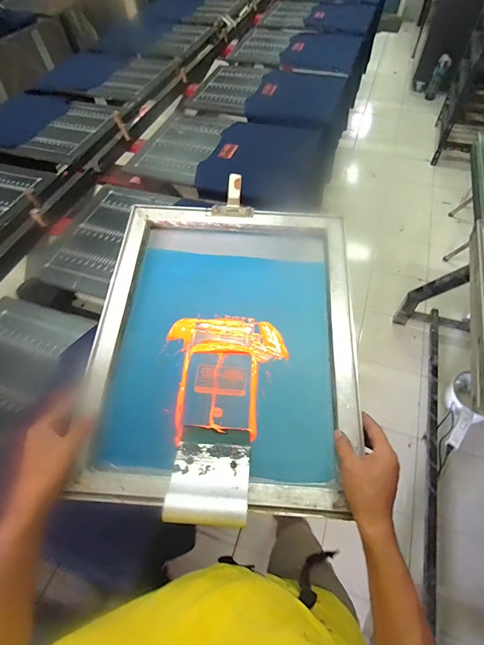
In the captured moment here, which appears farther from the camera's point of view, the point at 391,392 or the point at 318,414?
the point at 391,392

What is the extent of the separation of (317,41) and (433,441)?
1811mm

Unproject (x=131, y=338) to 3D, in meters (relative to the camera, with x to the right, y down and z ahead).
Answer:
(-0.185, 0.027, 0.536)

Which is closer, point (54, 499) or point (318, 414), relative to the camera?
point (54, 499)

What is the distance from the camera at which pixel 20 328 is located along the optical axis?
0.743 meters

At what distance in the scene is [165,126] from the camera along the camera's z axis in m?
1.189

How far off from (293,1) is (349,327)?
89.06 inches

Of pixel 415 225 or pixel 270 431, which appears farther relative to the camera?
pixel 415 225

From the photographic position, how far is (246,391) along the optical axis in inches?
19.97

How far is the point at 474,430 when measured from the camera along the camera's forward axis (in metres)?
1.226

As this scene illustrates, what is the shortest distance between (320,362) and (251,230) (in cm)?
29.2

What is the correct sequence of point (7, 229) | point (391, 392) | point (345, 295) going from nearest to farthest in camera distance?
1. point (345, 295)
2. point (7, 229)
3. point (391, 392)

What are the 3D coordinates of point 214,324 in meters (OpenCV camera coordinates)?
(-0.048, 0.003, 0.558)

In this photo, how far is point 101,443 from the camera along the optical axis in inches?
17.96

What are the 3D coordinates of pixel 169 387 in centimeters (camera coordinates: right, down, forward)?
(-11.4, 10.3, 51.0)

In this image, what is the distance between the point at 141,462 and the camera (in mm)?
452

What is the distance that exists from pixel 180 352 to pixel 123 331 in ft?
0.333

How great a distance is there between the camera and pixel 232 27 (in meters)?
1.593

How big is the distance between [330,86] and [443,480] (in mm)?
1632

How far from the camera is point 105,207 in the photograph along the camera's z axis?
96.7 centimetres

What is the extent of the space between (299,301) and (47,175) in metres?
1.032

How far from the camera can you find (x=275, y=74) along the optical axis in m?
1.376

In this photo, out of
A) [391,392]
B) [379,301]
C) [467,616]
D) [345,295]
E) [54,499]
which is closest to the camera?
[54,499]
